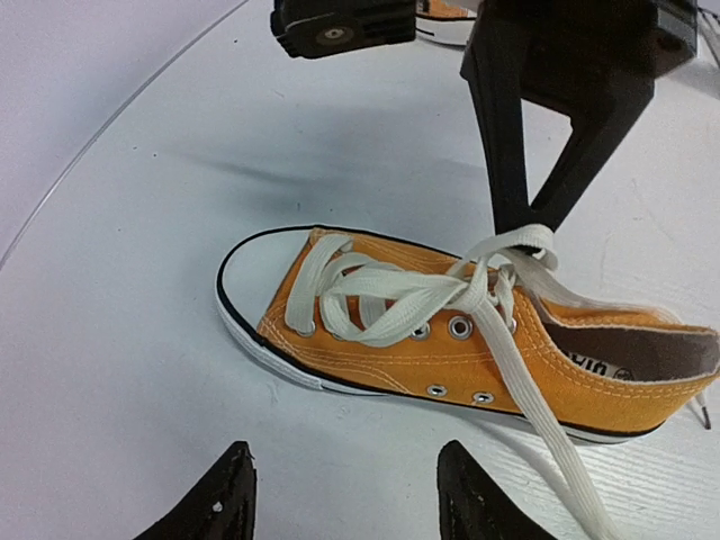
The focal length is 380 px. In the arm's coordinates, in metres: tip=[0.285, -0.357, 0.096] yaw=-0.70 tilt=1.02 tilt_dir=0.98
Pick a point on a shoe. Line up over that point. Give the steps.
Shoe: at (351, 312)
Spot straight below the gripper: (383, 467)
Offset right in the picture ≈ -0.007 m
Offset up in the picture ≈ 0.062 m
Picture right, in the arm's axes = (cos(yaw), sin(yaw)) = (cos(-0.70), sin(-0.70)) = (0.765, -0.644)
Picture up, in the arm's axes = (-sin(yaw), cos(yaw)) = (0.644, 0.765)
Move = offset right × picture right + offset up × picture up = -0.007 × (0.765, -0.644) + 0.062 × (0.644, 0.765) = (0.035, 0.052) m
Target = tip + move = (0.285, -0.357) + (0.035, 0.052) = (0.320, -0.305) m
Length of the move = √(0.035² + 0.052²) = 0.063 m
Lined up to begin with (within 0.02 m)? 0.063 ≥ 0.02, so no
